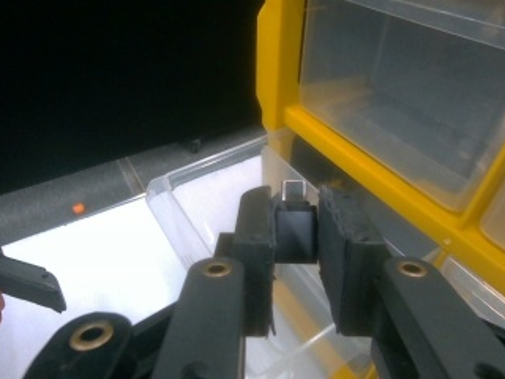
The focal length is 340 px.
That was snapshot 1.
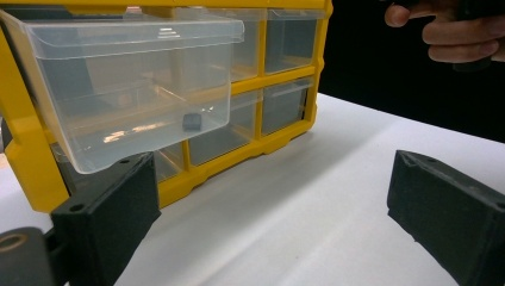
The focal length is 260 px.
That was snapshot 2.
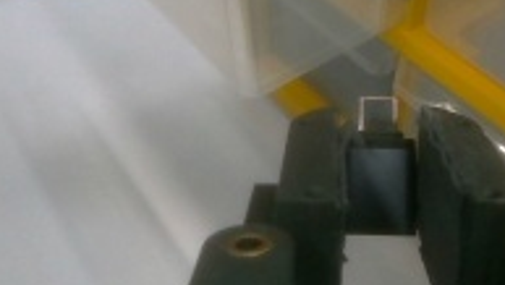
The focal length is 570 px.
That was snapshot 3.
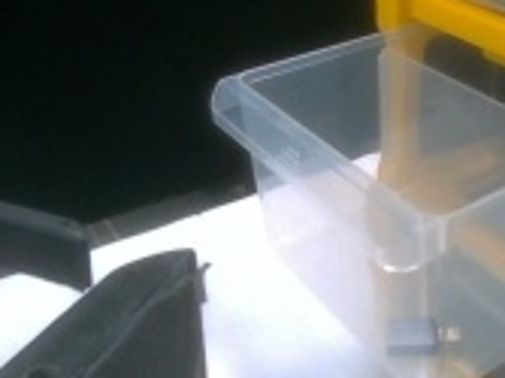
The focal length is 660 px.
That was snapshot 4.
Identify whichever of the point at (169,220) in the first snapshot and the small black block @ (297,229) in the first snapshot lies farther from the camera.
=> The point at (169,220) in the first snapshot.
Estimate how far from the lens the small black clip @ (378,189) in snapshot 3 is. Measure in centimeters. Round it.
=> 9 cm.
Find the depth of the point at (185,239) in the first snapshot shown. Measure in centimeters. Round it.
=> 16 cm.
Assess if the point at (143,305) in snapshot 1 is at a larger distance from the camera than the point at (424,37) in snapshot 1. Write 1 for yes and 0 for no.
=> 1
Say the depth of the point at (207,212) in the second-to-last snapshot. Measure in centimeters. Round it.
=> 33 cm.
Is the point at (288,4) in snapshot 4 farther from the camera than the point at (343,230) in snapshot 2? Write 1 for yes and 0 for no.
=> 1
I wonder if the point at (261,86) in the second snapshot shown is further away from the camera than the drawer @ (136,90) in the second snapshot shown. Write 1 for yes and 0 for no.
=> 1
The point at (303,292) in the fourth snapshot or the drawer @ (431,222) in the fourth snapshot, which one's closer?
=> The drawer @ (431,222) in the fourth snapshot.
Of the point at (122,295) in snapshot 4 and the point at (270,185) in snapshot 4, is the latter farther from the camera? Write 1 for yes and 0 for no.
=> 1
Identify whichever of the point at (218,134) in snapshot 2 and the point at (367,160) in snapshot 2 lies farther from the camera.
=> The point at (367,160) in snapshot 2.
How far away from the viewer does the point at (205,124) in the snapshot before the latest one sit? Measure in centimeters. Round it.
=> 38 cm.
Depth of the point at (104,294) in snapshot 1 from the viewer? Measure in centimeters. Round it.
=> 36 cm.
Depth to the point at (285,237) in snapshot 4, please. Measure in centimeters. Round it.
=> 27 cm.
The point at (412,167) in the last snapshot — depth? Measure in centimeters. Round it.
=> 28 cm.
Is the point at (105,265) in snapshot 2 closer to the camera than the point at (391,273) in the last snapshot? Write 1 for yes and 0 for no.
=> 1
